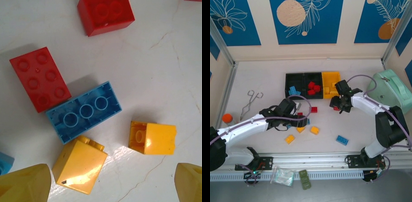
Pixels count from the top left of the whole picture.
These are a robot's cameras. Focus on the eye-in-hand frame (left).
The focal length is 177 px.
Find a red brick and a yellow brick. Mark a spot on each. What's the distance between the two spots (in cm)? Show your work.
Red brick: at (40, 79), depth ≈ 14.5 cm
Yellow brick: at (79, 165), depth ≈ 14.7 cm
Gap across the image ≈ 7.8 cm
Depth gap = 14.7 - 14.5 = 0.2 cm
Distance = sqrt(gap across the image^2 + depth gap^2) = sqrt(7.8^2 + 0.2^2) = 7.8 cm
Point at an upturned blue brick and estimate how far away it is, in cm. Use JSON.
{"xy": [83, 111], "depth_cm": 16.1}
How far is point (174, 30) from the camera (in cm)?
22.9
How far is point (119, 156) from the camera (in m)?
0.197
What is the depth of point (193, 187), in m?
0.074
